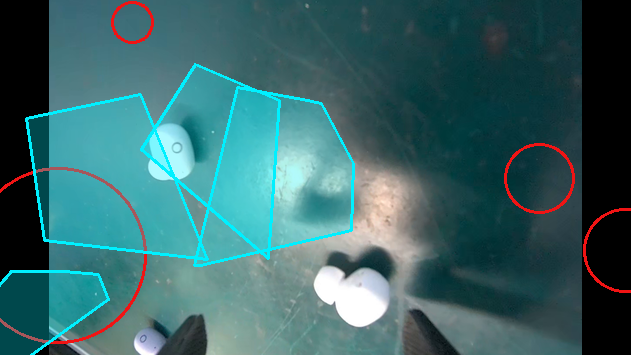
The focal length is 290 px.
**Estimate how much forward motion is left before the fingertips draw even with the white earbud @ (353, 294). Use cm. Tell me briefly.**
Around 0.8 cm forward.

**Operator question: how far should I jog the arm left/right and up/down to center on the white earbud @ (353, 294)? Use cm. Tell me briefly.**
2.1 cm right and 0.4 cm up in the gripper's frame.

